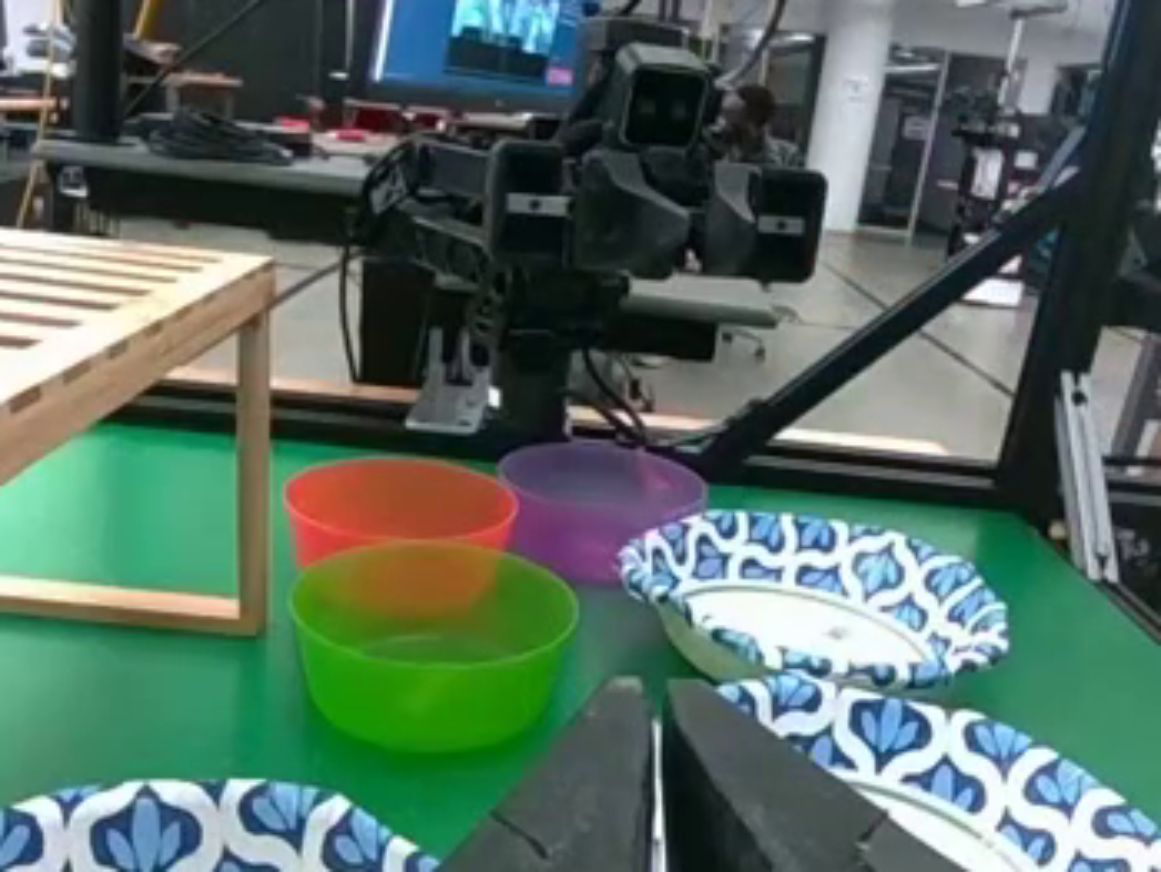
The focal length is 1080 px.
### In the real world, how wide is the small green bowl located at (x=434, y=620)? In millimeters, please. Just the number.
103

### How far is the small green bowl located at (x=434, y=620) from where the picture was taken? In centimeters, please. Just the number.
50.1

